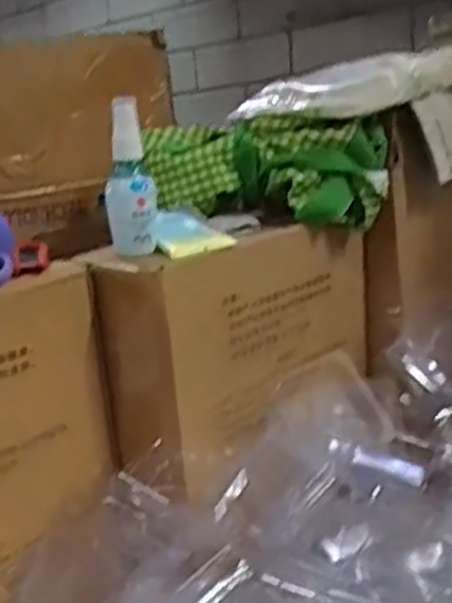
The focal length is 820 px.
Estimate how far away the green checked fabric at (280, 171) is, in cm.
72.5
